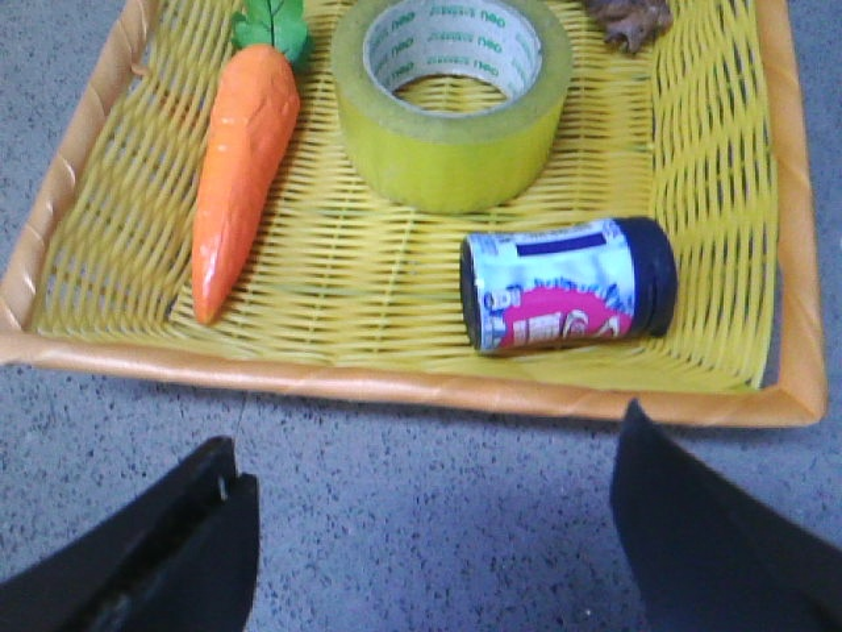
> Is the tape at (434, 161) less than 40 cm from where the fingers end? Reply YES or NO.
YES
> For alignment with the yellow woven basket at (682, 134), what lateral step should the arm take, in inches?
right: 5 in
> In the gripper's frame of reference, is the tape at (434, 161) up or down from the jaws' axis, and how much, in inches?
up: 1 in
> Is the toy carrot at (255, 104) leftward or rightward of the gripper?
left
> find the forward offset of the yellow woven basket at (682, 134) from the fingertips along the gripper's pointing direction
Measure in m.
0.22 m
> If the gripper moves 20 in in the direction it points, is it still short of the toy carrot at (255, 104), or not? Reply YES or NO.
NO
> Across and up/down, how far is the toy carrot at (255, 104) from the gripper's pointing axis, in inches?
left: 3 in, up: 2 in
